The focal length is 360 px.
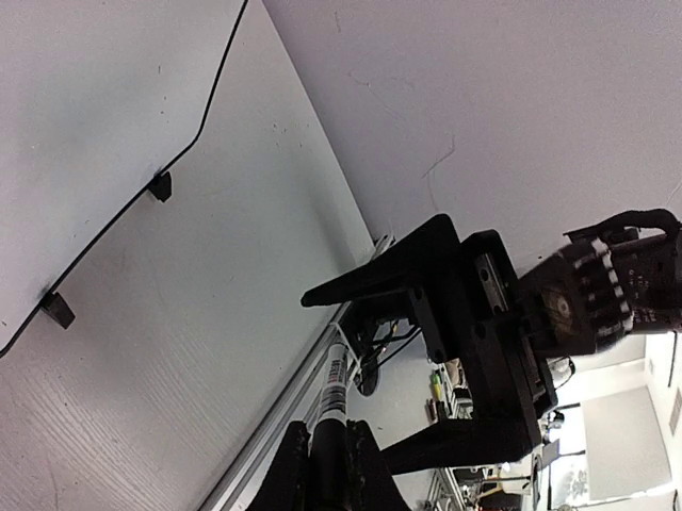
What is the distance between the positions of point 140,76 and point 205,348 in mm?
259

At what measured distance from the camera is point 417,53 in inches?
22.93

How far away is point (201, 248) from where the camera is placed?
0.368 m

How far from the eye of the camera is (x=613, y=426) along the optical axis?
3274mm

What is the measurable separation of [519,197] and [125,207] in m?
0.634

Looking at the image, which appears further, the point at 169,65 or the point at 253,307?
the point at 253,307

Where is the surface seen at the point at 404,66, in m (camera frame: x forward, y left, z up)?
(0.601, -0.133, 0.336)

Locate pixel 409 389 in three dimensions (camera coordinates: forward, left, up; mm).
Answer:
(692, -158, -285)

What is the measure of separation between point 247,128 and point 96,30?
366 mm

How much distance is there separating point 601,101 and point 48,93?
0.728m

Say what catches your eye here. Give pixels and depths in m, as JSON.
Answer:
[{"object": "white marker", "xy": [337, 394], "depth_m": 0.127}]

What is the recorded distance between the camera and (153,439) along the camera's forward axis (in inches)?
10.31

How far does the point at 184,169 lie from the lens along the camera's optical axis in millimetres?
371

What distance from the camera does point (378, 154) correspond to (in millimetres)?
683

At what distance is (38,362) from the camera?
0.199m

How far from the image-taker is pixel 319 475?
0.067m

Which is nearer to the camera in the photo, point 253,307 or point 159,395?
point 159,395

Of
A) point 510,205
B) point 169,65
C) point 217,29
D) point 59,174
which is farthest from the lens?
point 510,205
